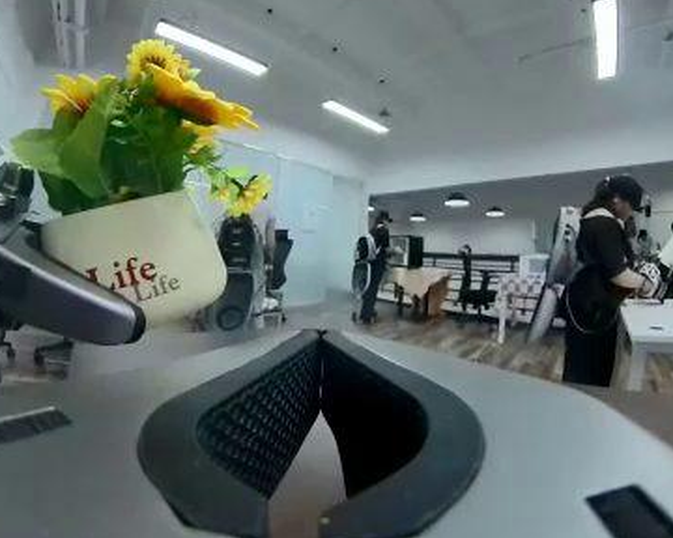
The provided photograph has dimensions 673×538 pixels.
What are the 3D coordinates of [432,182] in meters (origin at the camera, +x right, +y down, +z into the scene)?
(1.708, -1.465, 4.645)

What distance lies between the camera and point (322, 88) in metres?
3.846

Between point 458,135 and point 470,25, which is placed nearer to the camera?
point 470,25

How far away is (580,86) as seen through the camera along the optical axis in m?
2.819

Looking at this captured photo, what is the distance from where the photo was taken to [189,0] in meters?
1.948

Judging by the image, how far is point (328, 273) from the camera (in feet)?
17.014

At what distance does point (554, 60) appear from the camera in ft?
8.521

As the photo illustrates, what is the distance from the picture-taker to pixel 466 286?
12.608 feet

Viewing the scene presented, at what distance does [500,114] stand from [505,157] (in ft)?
2.365

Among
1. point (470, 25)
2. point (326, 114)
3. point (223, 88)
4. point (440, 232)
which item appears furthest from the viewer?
point (440, 232)

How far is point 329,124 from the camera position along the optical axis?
4653mm

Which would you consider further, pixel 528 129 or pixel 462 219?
pixel 462 219

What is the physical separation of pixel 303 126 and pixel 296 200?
1308mm

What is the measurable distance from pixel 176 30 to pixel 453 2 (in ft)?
9.747

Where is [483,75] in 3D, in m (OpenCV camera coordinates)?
(2.302, -2.806, 3.328)

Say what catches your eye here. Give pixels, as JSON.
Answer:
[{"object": "pot", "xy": [139, 253]}]

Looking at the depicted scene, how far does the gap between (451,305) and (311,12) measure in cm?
482.2

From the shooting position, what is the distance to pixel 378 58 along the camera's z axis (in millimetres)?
3240
